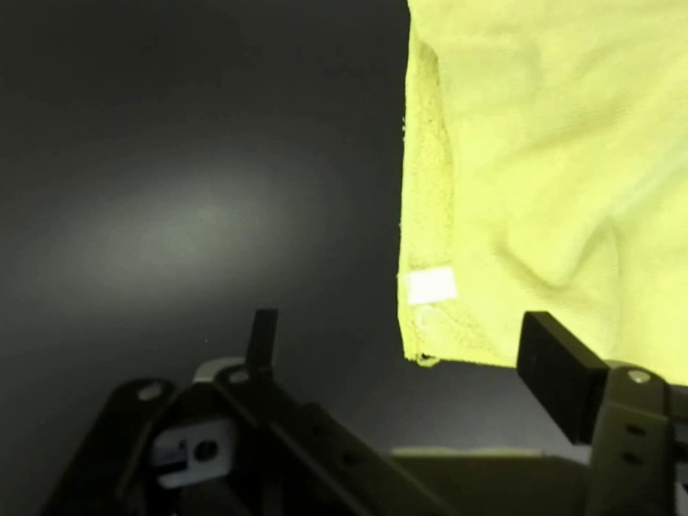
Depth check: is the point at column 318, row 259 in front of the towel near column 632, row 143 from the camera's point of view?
nope
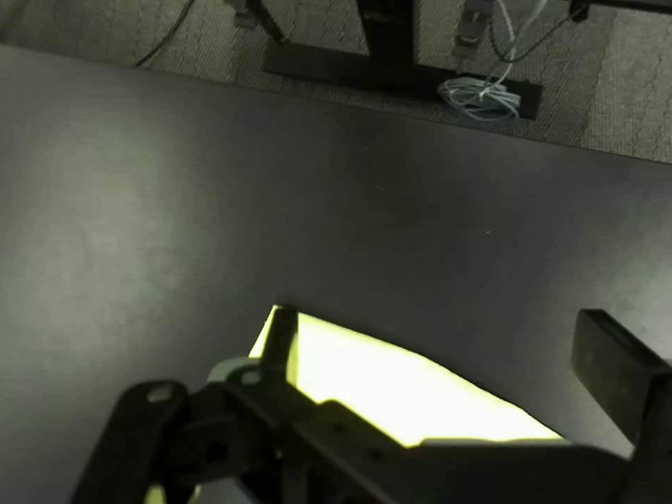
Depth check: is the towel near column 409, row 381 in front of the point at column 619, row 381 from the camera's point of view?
nope
